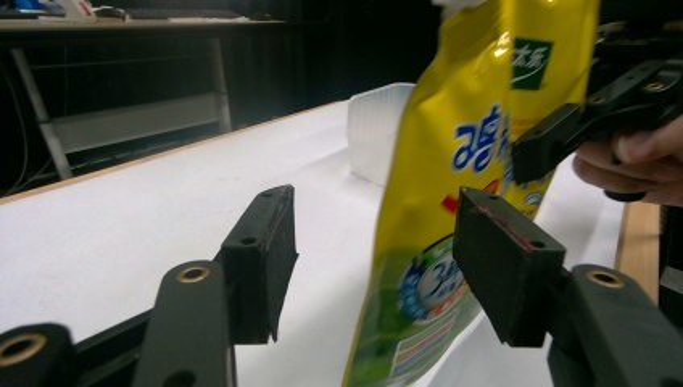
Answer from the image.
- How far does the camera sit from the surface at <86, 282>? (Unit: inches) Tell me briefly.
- The scene depth at the surface at <86, 282> is 10.6 inches.
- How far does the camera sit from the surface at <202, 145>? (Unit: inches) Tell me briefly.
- The scene depth at the surface at <202, 145> is 19.9 inches.
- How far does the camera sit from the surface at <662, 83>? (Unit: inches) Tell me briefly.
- The scene depth at the surface at <662, 83> is 6.4 inches.
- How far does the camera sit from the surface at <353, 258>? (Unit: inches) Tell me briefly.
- The scene depth at the surface at <353, 258> is 12.0 inches.
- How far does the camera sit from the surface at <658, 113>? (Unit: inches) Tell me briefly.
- The scene depth at the surface at <658, 113> is 6.4 inches.
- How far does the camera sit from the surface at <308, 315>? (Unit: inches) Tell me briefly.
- The scene depth at the surface at <308, 315> is 9.9 inches.
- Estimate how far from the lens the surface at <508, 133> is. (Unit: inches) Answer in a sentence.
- The z-distance from the camera to the surface at <508, 133> is 5.9 inches.
